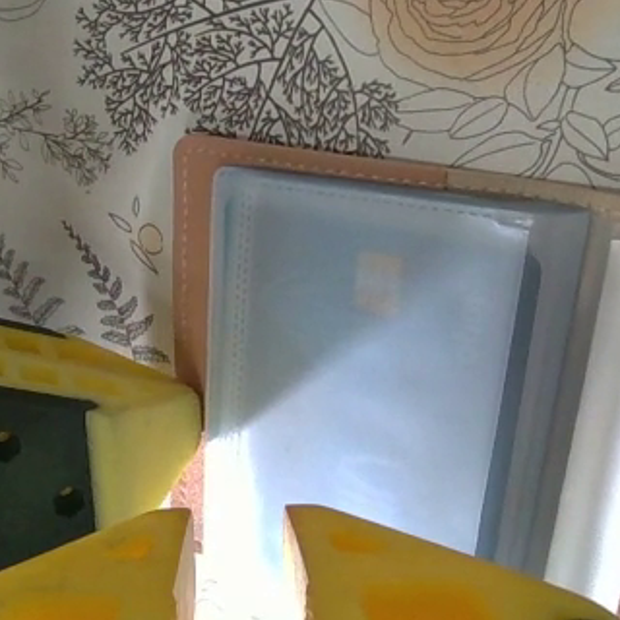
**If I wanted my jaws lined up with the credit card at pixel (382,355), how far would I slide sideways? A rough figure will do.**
0.03 metres right

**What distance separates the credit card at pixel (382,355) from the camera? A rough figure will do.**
0.14 metres

